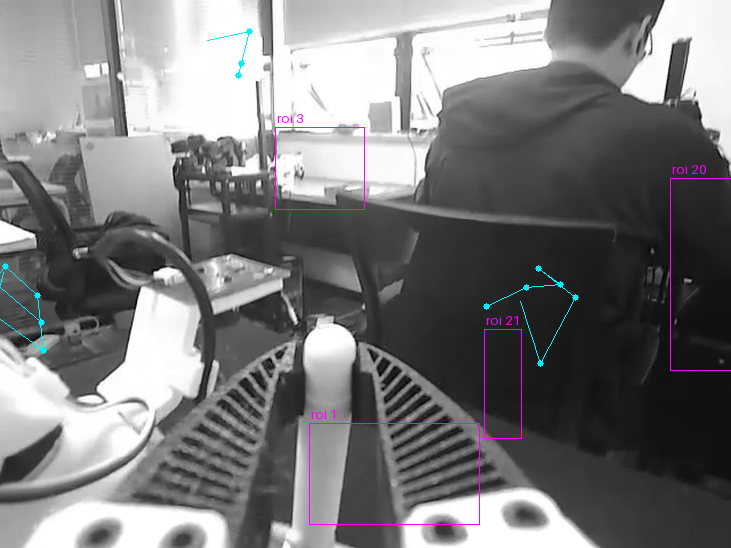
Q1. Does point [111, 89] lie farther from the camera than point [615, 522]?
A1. Yes.

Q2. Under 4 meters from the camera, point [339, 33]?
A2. Yes.

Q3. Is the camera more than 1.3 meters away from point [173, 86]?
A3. Yes.

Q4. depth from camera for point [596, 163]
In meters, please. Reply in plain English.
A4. Relative to the camera, point [596, 163] sits at a depth of 0.60 meters.

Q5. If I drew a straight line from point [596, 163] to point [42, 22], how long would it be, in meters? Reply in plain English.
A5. Taking depth into account, point [596, 163] and point [42, 22] are 2.77 meters apart.

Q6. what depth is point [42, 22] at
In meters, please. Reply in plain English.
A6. From the look of it, point [42, 22] is 2.40 meters from the camera.

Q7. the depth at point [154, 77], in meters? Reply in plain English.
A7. From the lens, point [154, 77] is about 2.73 meters away.

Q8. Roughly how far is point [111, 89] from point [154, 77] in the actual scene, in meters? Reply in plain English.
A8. The distance from point [111, 89] to point [154, 77] is 0.24 meters.

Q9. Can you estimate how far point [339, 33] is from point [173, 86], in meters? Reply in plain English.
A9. Going straight from point [173, 86] to point [339, 33] covers 0.94 meters.

